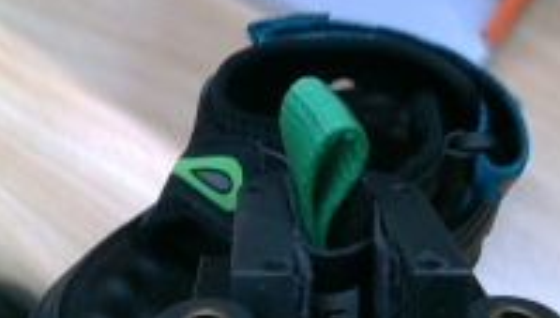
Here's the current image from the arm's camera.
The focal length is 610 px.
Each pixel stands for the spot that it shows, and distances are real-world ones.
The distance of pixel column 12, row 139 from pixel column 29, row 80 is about 3 cm.
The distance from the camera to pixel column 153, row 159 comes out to 24 cm.
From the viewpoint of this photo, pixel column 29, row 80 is 26 cm away.
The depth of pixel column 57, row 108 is 26 cm.
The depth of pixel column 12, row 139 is 25 cm.
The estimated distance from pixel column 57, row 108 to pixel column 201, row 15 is 8 cm.
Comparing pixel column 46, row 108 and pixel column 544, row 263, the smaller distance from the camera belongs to pixel column 544, row 263.
